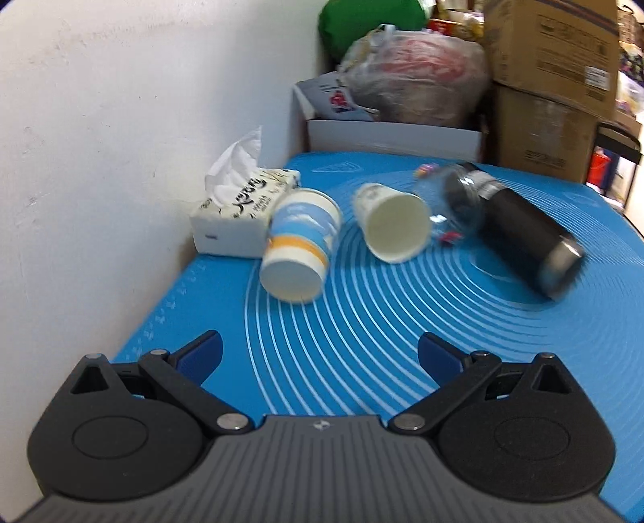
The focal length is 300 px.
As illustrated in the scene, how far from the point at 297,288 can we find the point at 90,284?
18.2 centimetres

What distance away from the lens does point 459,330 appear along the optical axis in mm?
216

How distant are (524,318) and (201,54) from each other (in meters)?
0.44

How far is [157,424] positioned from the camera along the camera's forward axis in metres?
0.05

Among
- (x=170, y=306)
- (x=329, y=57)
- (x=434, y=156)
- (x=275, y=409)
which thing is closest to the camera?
(x=275, y=409)

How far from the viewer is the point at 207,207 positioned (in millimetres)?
294

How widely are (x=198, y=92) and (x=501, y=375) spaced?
0.38 meters

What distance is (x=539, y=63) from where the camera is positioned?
0.35 m

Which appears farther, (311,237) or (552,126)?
(552,126)

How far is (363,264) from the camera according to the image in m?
0.29

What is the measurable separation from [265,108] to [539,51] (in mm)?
521

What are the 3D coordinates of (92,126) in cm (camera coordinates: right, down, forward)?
(-18.9, -11.3, 17.3)

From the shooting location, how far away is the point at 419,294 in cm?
25.2

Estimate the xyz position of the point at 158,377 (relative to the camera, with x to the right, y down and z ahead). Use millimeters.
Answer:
(-49, 34, 75)

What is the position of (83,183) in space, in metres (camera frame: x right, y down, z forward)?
(-0.193, -0.065, 0.179)

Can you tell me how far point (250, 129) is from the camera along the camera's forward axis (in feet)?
1.39

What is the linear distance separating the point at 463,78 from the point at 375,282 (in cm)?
55.3

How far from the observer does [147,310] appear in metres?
0.27

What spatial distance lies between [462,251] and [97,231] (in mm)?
352

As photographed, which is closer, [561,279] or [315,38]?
[561,279]

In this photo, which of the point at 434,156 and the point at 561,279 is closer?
the point at 561,279

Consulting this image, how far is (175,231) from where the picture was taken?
301 mm

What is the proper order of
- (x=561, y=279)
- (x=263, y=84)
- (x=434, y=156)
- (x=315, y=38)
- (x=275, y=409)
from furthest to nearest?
(x=315, y=38) > (x=434, y=156) > (x=263, y=84) > (x=561, y=279) > (x=275, y=409)
